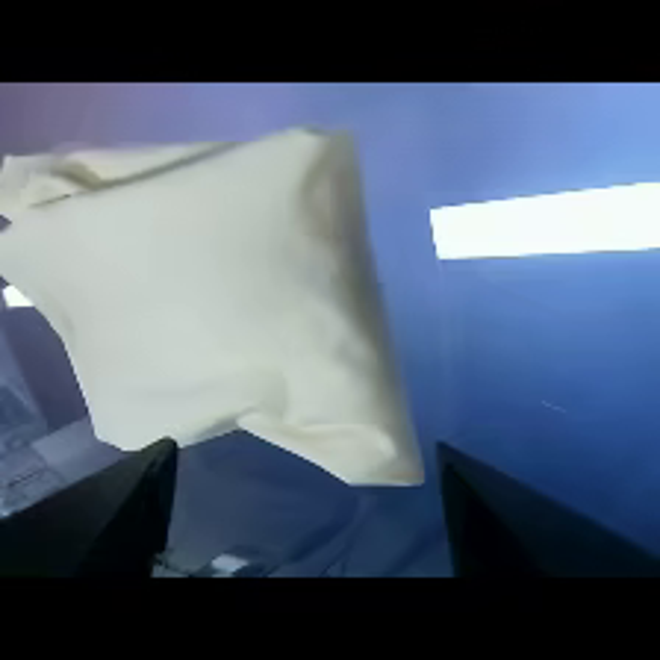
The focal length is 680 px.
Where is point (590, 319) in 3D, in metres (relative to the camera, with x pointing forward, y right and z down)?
(0.247, 0.111, -0.017)

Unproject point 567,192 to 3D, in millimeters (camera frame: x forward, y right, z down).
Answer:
(236, 98, -61)

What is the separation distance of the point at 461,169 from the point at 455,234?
25 mm

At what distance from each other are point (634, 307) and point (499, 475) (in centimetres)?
12.7

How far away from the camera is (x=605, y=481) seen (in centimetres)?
26.5

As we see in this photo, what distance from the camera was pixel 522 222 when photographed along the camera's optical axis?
9.86 inches

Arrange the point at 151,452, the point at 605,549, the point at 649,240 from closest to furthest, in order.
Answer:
1. the point at 605,549
2. the point at 151,452
3. the point at 649,240

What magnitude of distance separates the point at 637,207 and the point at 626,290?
0.094 feet

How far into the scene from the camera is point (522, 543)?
0.12 m

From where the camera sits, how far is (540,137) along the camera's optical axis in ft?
0.77

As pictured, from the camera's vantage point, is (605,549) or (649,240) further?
(649,240)

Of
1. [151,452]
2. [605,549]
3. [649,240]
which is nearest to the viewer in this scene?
[605,549]

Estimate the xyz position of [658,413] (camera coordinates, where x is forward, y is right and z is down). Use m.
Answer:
(0.247, 0.135, 0.017)

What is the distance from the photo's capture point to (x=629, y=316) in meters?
0.24

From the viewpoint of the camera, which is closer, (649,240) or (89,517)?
(89,517)

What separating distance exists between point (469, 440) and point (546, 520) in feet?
0.61

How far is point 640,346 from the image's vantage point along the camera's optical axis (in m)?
0.24

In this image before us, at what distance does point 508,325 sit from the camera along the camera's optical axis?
272 mm

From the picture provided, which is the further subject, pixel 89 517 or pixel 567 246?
pixel 567 246

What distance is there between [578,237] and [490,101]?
58 mm

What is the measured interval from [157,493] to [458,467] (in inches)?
2.64

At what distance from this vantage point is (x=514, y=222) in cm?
25.3

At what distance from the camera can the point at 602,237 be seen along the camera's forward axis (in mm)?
233
